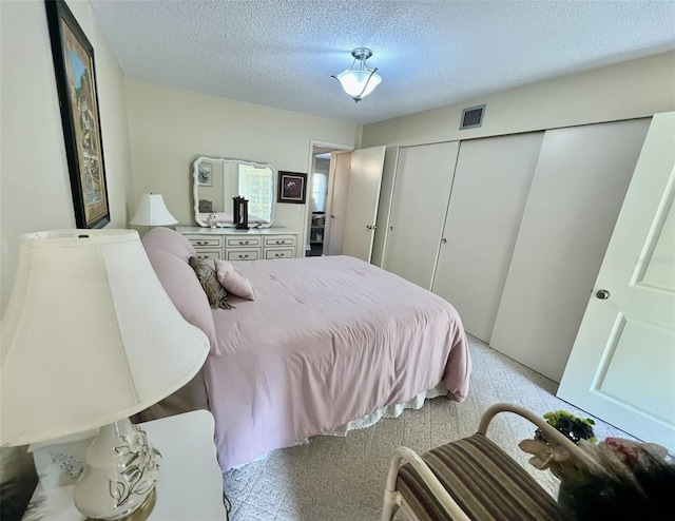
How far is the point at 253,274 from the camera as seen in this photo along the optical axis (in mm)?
2219

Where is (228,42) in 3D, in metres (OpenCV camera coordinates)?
(-0.82, -1.63, 2.03)

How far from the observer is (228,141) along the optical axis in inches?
138

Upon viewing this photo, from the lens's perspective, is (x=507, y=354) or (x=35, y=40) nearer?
(x=35, y=40)

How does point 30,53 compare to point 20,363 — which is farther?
point 30,53

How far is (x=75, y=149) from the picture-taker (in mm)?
1115

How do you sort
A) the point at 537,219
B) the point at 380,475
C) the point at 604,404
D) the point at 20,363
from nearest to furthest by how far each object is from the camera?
the point at 20,363 → the point at 380,475 → the point at 604,404 → the point at 537,219

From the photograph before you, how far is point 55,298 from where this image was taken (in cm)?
42

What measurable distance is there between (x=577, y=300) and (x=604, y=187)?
0.88m

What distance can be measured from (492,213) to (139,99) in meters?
4.01

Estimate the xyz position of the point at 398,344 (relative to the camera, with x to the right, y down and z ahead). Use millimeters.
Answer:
(364, 503, 1624)

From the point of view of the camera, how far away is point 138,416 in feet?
4.05

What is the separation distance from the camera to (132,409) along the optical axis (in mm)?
446

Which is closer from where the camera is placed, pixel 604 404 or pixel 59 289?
pixel 59 289

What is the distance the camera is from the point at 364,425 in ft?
5.62

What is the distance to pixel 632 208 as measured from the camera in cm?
172

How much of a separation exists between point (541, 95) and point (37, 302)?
3264mm

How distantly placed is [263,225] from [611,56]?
12.1ft

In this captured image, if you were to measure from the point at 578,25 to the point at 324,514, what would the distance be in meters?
2.90

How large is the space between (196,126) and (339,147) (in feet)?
6.52

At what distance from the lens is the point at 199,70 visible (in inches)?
101

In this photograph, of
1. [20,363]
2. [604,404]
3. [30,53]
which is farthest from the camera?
[604,404]

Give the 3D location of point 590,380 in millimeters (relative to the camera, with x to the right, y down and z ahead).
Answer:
(1814, 860, 1945)
